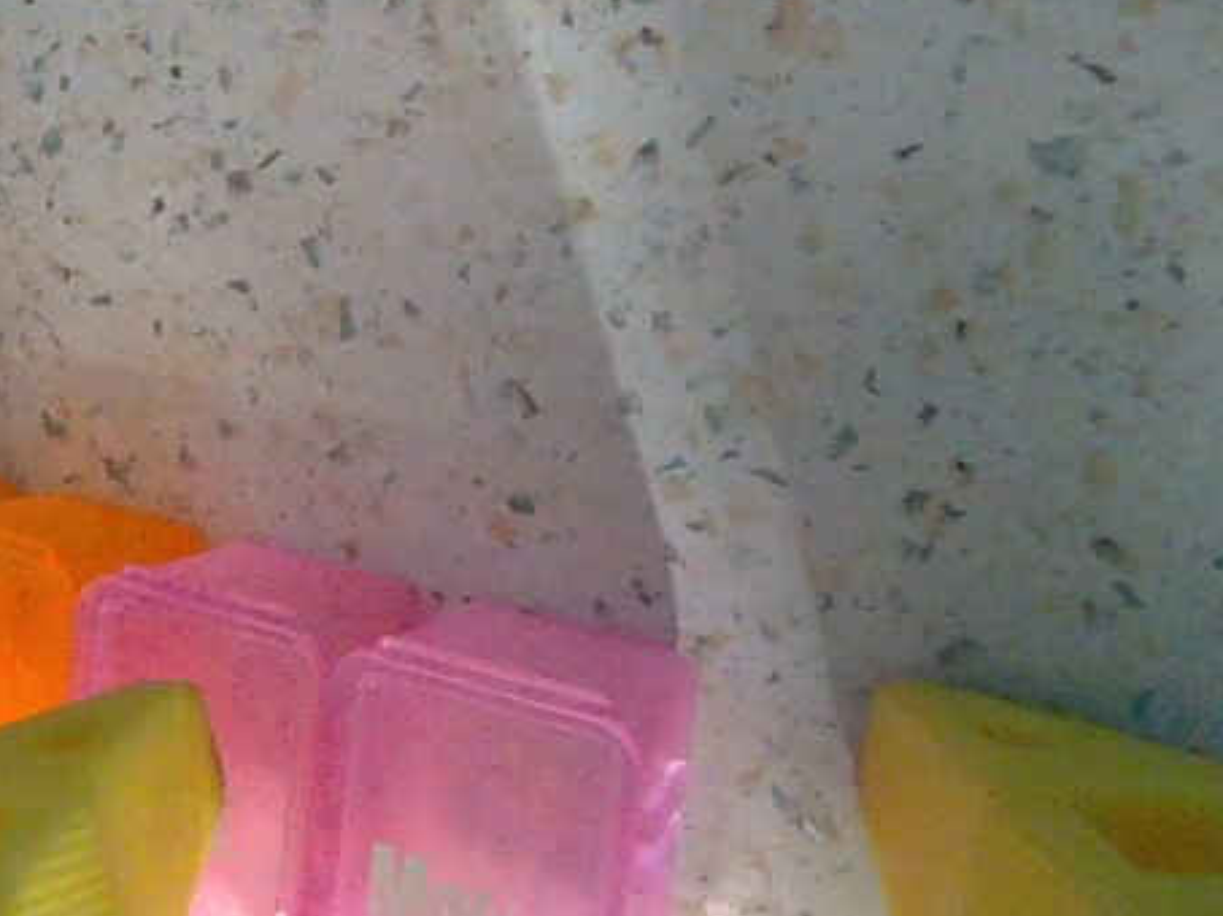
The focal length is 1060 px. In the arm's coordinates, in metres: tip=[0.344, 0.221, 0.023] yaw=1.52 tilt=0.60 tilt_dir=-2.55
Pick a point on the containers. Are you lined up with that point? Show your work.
Containers: pixel (433, 766)
Going straight down, the gripper lands at: (532, 736)
Gap right in the picture ≈ -0.008 m
Gap up in the picture ≈ -0.001 m
Picture right, in the arm's axes = (cos(yaw), sin(yaw)) = (cos(1.52), sin(1.52)) = (0.051, 0.999)
Picture up, in the arm's axes = (-sin(yaw), cos(yaw)) = (-0.999, 0.051)
Move = gap right × picture right + gap up × picture up = -0.008 × (0.051, 0.999) + (-0.001) × (-0.999, 0.051) = (0.001, -0.008) m
New position = tip + move = (0.344, 0.221) + (0.001, -0.008) = (0.345, 0.213) m
Length of the move = √(0.001² + (-0.008)²) = 0.008 m
Lined up (within 0.02 m)? 0.008 < 0.02, so yes
